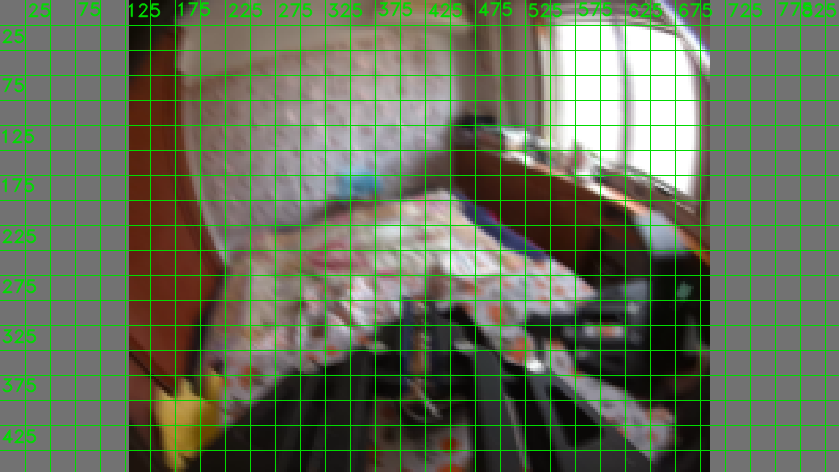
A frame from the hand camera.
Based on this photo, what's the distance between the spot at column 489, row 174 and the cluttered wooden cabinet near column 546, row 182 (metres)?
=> 0.58 meters
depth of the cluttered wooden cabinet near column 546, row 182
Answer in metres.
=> 1.24 meters
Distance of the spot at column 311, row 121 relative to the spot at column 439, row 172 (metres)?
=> 1.30 meters
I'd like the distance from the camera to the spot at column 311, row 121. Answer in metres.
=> 1.44 meters
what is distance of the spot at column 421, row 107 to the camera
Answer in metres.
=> 1.72 meters
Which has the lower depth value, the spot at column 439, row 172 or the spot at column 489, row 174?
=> the spot at column 489, row 174
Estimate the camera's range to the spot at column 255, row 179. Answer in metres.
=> 1.44 meters
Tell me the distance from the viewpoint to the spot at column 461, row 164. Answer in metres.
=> 2.06 meters
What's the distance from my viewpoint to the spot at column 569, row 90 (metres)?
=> 1.18 meters
